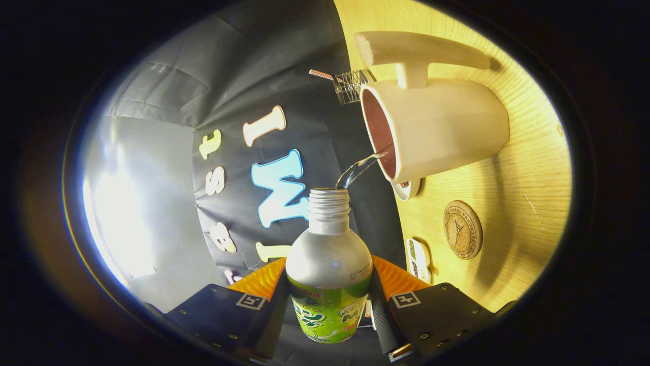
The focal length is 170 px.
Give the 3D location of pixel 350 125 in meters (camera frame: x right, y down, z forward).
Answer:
(0.080, -0.296, 0.621)

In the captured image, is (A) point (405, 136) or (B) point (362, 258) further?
(B) point (362, 258)

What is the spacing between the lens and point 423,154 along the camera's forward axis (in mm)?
72

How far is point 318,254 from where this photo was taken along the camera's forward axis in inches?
3.74

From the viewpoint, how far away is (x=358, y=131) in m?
0.615

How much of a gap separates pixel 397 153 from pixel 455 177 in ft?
0.443

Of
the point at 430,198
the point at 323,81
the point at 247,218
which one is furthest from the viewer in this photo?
the point at 247,218

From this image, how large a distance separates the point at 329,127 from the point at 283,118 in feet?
0.800

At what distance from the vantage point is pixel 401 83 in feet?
0.201

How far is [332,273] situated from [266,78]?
3.303 feet

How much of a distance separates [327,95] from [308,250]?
755 millimetres

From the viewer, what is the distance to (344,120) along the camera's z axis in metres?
0.626

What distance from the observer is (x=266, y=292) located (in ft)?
0.253

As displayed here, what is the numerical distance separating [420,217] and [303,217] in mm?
491

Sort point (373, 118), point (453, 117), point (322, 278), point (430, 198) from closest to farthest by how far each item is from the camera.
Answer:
point (453, 117) < point (322, 278) < point (373, 118) < point (430, 198)

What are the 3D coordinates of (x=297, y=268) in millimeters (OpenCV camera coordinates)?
(-22, 59, 96)

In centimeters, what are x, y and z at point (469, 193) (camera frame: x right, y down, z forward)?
(14.4, 0.5, 12.8)

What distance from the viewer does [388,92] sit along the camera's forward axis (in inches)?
2.58

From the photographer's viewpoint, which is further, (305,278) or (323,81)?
(323,81)

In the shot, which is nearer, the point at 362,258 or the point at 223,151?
the point at 362,258

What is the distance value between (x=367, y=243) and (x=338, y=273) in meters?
0.582

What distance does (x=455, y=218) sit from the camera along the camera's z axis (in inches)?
6.22

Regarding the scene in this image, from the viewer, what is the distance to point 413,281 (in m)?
0.084
